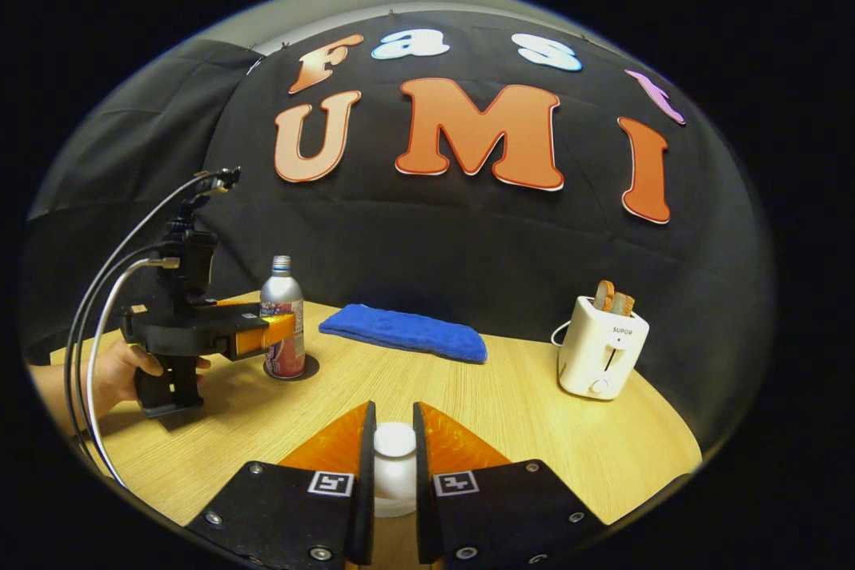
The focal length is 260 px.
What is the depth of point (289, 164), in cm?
61.1
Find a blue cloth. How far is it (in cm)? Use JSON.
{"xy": [391, 329], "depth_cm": 53.1}
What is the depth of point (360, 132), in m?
0.52
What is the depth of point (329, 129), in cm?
53.7
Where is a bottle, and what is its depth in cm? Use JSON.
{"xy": [280, 291], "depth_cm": 31.2}
